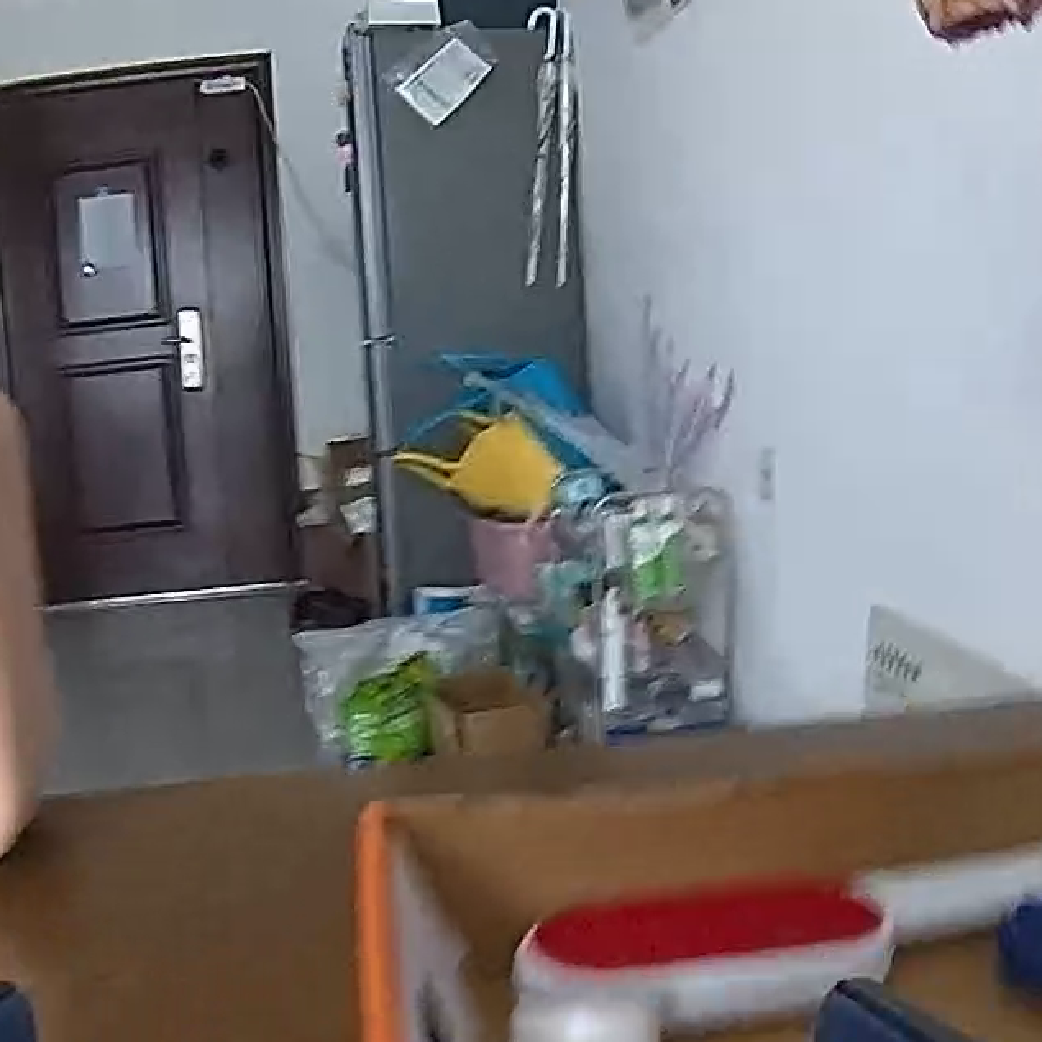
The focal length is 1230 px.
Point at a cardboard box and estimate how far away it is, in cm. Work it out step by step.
Location: (478, 714)
Edge pixels: (429, 713), (549, 709)
Size in the image = sqrt((549 - 429)**2 + (713 - 709)**2) = 120 px
Real size ~ 24.9 cm
Distance from the camera = focal length * real size / size in the image = 1230 * 24.9 / 120 = 255.2 cm
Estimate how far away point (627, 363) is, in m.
2.71
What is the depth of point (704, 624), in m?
2.19
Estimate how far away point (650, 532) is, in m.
2.02
